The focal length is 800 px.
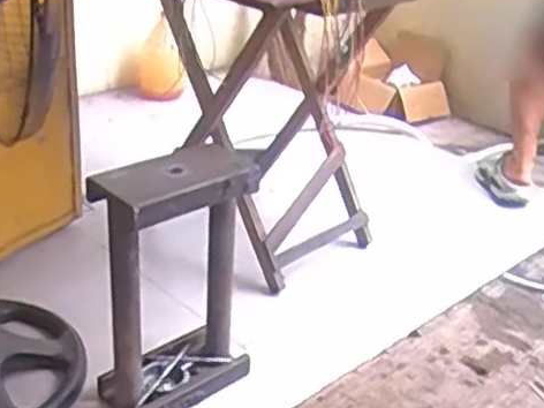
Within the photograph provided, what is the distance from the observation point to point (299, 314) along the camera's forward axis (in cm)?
178.9

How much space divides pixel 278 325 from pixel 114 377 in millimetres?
410

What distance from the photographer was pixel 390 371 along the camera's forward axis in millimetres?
561

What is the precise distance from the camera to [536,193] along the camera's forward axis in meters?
2.256

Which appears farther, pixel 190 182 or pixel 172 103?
pixel 172 103

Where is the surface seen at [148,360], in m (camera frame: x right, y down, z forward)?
(-0.235, 0.296, 1.510)

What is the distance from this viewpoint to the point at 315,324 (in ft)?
5.869

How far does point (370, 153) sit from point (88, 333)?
2.840ft

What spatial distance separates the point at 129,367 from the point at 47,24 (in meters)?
0.608

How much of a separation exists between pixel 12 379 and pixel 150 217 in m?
0.537

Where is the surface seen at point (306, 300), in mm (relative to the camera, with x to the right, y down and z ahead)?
(78, 222, 1833)

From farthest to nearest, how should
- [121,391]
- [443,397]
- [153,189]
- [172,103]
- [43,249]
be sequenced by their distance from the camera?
1. [172,103]
2. [43,249]
3. [121,391]
4. [153,189]
5. [443,397]

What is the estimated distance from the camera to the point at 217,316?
1.504 metres

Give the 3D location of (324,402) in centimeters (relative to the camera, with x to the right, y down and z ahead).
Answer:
(3.5, 13.3, 53.4)

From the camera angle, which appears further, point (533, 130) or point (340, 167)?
point (533, 130)

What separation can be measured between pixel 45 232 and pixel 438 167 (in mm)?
1059

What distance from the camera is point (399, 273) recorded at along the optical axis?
1.960 metres

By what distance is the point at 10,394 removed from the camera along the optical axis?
1.514m

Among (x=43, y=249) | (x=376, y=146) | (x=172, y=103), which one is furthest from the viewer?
(x=172, y=103)

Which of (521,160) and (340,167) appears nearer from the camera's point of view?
(340,167)

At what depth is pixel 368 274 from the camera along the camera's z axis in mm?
1939

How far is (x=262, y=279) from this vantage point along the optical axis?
179.8cm

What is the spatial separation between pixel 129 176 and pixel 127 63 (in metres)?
1.575
